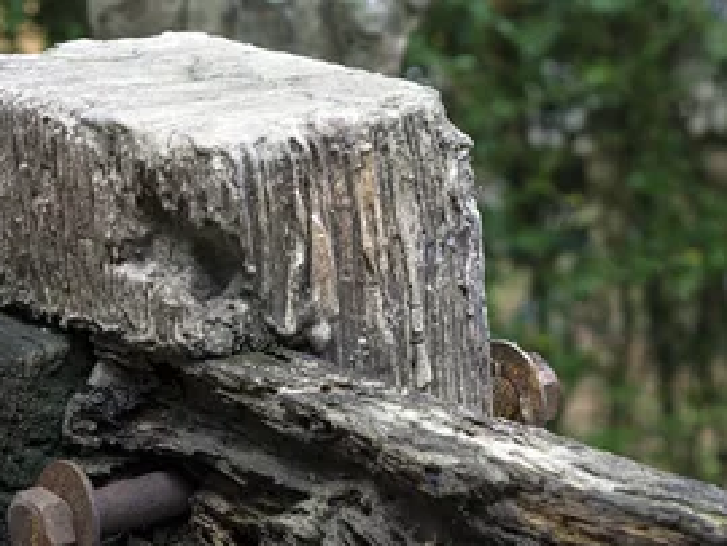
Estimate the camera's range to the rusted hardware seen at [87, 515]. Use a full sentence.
Along the camera's viewing axis, the rusted hardware seen at [87, 515] is 0.837 m out.
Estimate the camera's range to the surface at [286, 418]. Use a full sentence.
Along the camera's viewing axis, the surface at [286, 418] is 0.825 m out.
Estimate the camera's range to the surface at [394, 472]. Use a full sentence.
Along the camera's viewing axis, the surface at [394, 472] is 0.800 m out.
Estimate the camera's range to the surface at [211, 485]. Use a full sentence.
Along the camera's viewing axis, the surface at [211, 485] is 0.862 m out.
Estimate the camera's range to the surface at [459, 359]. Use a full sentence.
Along the camera's viewing axis, the surface at [459, 359] is 0.893 m out.
